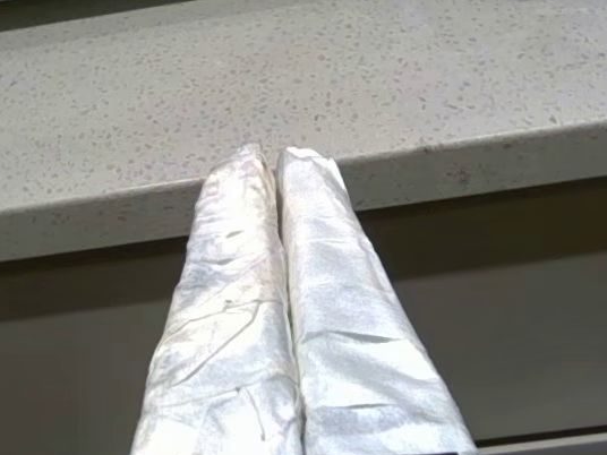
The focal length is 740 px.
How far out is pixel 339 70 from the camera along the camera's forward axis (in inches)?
15.23

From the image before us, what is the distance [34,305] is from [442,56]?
0.847ft

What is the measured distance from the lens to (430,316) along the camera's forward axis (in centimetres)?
48.7

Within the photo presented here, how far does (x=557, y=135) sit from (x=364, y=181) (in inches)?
3.48

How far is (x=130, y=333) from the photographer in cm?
44.0

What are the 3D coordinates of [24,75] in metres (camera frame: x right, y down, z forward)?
(-0.160, -0.087, 0.405)

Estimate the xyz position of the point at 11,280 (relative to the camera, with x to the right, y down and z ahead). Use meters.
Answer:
(-0.160, 0.029, 0.388)

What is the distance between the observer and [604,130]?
1.166 ft

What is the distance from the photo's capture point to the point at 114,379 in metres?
0.479

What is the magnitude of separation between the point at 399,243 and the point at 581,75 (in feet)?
0.407

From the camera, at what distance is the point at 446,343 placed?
51.4cm

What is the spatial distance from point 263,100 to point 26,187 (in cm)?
12.5

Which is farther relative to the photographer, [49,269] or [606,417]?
[606,417]

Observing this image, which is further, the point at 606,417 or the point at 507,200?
the point at 606,417

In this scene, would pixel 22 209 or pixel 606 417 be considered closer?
pixel 22 209

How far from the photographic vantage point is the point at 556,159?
1.189 ft

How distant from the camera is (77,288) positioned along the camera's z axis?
39.9cm

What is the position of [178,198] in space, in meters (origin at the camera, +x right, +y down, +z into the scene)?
(-0.060, -0.014, 0.348)

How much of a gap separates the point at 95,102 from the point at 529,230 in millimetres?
246

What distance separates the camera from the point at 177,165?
350 millimetres

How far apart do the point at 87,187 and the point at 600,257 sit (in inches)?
11.61
